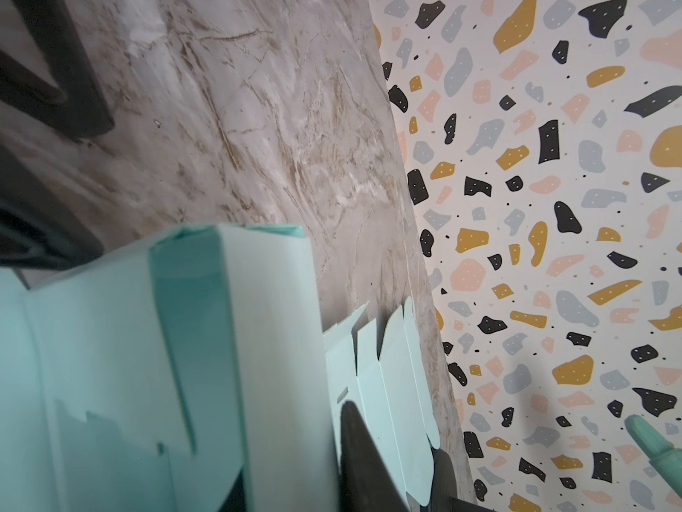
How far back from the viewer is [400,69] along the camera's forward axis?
508 mm

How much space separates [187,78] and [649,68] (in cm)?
53.3

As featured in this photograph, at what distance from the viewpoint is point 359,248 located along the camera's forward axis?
1.074 ft

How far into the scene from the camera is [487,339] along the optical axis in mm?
558

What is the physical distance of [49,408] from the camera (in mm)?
98

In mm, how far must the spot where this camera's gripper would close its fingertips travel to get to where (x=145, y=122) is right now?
157

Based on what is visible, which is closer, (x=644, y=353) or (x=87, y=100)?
(x=87, y=100)

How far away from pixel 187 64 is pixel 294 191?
0.110 metres

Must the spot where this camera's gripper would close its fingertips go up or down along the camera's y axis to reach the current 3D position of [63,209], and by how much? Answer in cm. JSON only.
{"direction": "up", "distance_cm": 5.9}

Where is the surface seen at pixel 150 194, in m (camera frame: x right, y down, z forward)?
(-0.100, -0.030, 0.141)

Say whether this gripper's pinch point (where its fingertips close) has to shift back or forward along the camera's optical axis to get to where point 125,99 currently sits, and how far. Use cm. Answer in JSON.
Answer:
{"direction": "forward", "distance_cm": 4.2}

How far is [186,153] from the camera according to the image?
161mm

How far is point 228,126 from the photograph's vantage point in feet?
0.626

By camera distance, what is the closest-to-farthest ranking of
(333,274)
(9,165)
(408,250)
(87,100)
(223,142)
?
(9,165), (87,100), (223,142), (333,274), (408,250)

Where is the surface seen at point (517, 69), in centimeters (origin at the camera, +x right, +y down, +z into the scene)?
(25.2, -25.4, 44.4)

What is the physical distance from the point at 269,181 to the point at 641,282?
53.2cm

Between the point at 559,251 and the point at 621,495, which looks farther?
the point at 621,495

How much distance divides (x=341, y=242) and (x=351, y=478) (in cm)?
23.9

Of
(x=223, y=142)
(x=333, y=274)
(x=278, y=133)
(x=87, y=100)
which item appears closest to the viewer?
(x=87, y=100)

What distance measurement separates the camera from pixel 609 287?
46.4cm

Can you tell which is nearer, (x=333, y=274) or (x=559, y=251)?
(x=333, y=274)

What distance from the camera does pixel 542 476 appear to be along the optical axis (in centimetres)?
57.2

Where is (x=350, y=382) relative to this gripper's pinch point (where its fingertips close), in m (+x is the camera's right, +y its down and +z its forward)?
(0.018, 0.061, 0.177)

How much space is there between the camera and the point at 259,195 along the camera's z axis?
0.207 metres

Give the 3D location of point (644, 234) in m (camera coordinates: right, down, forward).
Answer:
(0.407, -0.028, 0.435)

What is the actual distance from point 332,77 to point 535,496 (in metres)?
0.766

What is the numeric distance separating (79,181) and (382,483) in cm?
15.5
